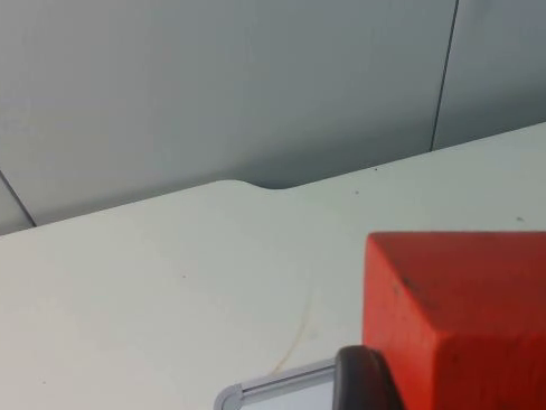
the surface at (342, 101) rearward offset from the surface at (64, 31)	131 millimetres
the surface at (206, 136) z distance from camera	638 millimetres
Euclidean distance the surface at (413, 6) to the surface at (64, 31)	279 millimetres
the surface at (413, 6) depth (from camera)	569 millimetres
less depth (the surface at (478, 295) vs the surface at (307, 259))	The surface at (478, 295)
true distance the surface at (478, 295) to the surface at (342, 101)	560 millimetres
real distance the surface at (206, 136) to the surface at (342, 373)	546 millimetres
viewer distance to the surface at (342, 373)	104 millimetres
